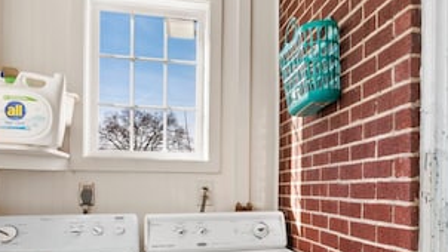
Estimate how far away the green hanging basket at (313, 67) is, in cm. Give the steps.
Edge pixels: (310, 20), (312, 115)
True size ≈ 37.1 cm
Size in pixels = √((312 - 310)² + (115 - 20)²) = 95 px
Focal length ≈ 410 px
Distance = focal length × true size / size in pixels = 410 × 37.1 / 95 = 160.1 cm
